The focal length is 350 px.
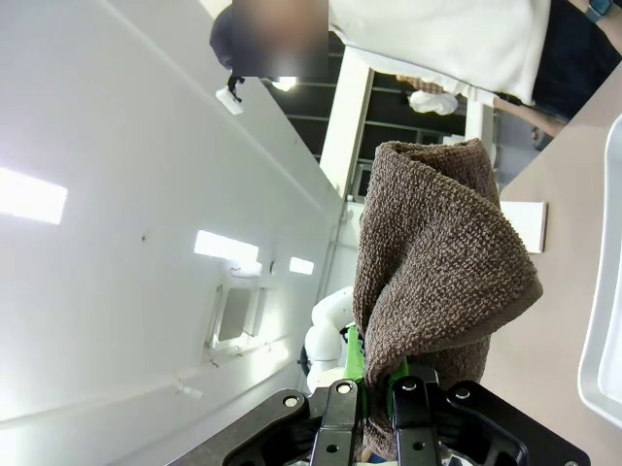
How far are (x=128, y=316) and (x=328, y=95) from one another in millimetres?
5882

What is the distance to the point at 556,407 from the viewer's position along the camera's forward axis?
38.5 cm

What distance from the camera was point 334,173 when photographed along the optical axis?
642.5 cm

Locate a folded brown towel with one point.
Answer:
(437, 263)

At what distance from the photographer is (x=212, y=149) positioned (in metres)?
2.55

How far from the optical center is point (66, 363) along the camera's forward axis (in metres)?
1.52

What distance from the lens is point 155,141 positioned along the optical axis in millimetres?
1984

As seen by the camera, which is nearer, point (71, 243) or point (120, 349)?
point (71, 243)

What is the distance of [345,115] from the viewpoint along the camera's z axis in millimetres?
6463

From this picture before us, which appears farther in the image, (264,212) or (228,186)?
(264,212)

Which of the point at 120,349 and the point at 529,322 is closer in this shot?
the point at 529,322

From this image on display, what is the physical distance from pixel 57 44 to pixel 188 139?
1170 millimetres

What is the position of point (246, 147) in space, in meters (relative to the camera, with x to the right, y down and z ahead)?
(-0.517, -0.849, 3.001)

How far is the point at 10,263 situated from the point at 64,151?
590mm

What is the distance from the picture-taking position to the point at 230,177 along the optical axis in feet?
9.41

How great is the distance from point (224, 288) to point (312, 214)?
2.27 metres

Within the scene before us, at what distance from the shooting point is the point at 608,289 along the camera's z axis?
31.5cm

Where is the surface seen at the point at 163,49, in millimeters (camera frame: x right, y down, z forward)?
(-868, -1196, 1829)
